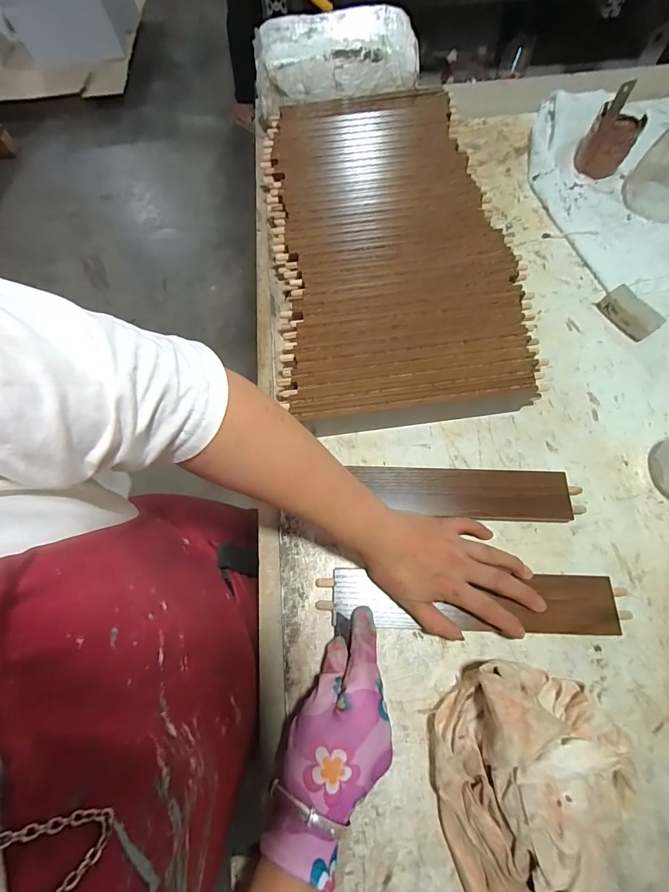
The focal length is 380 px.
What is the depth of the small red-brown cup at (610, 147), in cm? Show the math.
Edge pixels: (625, 114), (586, 177)
Actual size: about 10.7 cm
Size in the image = sqrt((625 - 586)^2 + (177 - 114)^2) = 74 px
Distance = focal length * actual size / size in the image = 380 * 10.7 / 74 = 54.9 cm
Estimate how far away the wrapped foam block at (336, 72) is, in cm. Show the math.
Edge pixels: (255, 83), (417, 39)
Actual size: about 25.4 cm
Size in the image = sqrt((417 - 255)^2 + (83 - 39)^2) = 168 px
Distance = focal length * actual size / size in the image = 380 * 25.4 / 168 = 57.5 cm
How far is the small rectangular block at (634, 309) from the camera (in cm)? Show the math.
Edge pixels: (606, 293), (653, 333)
Actual size: about 7.5 cm
Size in the image = sqrt((653 - 606)^2 + (333 - 293)^2) = 62 px
Distance = focal length * actual size / size in the image = 380 * 7.5 / 62 = 46.0 cm
